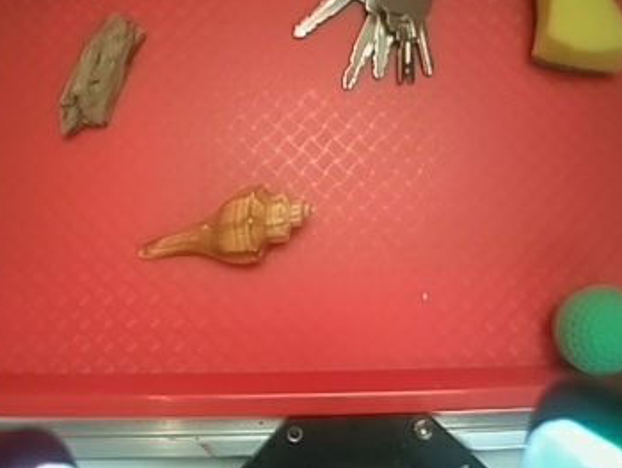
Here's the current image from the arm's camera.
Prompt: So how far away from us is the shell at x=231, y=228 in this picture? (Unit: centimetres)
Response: 25.6

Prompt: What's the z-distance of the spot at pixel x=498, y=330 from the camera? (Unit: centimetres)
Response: 27.9

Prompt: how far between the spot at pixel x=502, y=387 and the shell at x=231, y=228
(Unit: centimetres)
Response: 14.2

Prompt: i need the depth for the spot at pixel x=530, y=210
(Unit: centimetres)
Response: 28.4

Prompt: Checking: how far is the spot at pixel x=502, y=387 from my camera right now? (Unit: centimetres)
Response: 26.3

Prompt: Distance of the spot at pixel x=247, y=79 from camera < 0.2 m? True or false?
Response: false

